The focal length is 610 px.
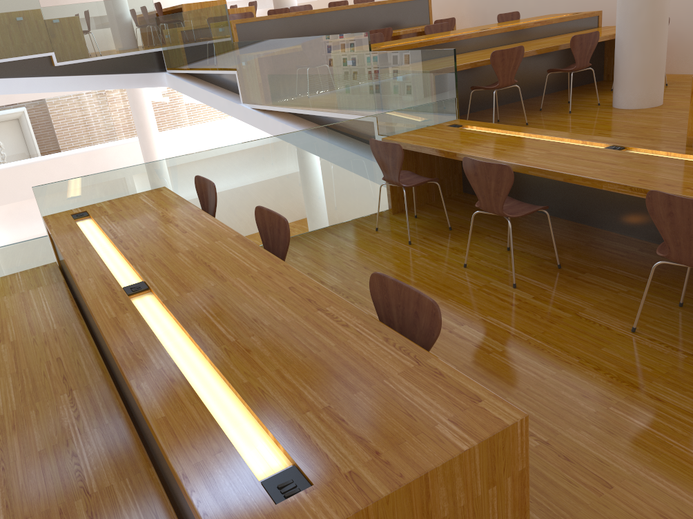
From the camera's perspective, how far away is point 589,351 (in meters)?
2.73

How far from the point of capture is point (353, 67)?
5893mm

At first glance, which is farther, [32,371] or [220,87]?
[220,87]

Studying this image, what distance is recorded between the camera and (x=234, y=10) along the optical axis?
10.4 metres

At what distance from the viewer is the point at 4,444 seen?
2.14 metres

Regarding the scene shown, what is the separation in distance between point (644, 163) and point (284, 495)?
2.75 meters

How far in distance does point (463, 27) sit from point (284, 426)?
30.9ft

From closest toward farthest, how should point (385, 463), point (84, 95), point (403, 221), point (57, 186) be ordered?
point (385, 463)
point (57, 186)
point (403, 221)
point (84, 95)

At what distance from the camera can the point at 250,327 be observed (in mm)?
2043

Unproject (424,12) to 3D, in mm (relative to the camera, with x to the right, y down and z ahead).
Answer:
(1169, -3687, 9128)

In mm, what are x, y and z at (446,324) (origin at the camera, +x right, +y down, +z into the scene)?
(509, 331, 3122)

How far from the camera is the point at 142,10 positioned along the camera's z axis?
9.47m

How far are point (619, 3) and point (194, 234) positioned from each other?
449 centimetres

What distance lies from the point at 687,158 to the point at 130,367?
9.76ft

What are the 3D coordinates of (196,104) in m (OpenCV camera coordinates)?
(-3.66, -3.79, 14.94)

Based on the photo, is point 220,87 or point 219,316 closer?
point 219,316

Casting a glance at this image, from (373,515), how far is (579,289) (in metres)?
2.37

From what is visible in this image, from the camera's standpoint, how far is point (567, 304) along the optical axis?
315 cm

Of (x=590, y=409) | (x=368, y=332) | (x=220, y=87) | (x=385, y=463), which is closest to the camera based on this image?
(x=385, y=463)

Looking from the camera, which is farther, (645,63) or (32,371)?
(645,63)

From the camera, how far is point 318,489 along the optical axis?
1.31 m

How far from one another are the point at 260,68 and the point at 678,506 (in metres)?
6.61

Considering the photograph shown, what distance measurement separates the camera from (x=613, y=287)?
3268 mm
